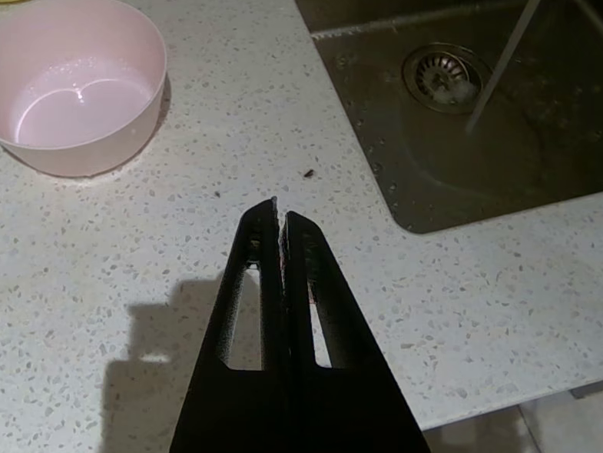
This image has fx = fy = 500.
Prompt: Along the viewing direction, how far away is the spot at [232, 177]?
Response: 12.1 in.

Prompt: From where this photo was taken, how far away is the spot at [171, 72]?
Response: 13.4 in.

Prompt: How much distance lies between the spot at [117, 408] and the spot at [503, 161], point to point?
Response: 21.2 in.

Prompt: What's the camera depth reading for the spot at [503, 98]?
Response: 26.6 in.

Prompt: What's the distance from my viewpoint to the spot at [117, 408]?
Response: 9.4 in.

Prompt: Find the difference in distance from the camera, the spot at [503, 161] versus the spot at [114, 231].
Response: 13.8 in.

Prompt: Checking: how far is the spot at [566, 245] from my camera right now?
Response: 12.4 in.

